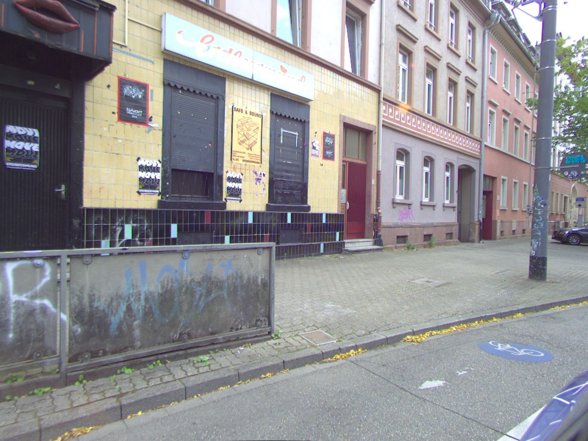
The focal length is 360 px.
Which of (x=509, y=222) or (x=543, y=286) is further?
(x=509, y=222)

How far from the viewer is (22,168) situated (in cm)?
522

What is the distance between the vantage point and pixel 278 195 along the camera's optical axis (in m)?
8.91

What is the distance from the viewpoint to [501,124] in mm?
21260

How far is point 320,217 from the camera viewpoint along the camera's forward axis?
389 inches

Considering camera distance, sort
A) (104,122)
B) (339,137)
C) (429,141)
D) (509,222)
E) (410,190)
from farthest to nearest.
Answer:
(509,222)
(429,141)
(410,190)
(339,137)
(104,122)

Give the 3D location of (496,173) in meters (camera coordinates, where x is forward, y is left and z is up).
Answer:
(20.87, -11.16, 2.51)

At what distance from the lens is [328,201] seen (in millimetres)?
10294

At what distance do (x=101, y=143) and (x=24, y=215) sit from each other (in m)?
1.56

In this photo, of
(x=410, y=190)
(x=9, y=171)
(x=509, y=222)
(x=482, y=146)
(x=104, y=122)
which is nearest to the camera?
(x=9, y=171)

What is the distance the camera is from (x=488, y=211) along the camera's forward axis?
21830mm

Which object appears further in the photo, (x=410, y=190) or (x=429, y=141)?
(x=429, y=141)

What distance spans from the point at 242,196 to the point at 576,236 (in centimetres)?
2157

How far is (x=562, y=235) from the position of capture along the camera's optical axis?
71.9ft

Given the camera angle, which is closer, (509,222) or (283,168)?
(283,168)

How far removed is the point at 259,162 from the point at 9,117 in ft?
15.4

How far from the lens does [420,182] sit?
14.3 meters

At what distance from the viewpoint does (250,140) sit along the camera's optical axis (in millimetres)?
8118

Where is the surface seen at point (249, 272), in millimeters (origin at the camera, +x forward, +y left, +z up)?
(6844, 849, -943)

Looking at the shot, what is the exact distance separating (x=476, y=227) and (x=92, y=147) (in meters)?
18.3

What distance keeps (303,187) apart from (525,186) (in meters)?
22.0

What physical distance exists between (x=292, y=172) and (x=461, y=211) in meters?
13.7

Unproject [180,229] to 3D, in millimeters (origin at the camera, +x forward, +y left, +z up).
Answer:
(6835, 2164, -161)
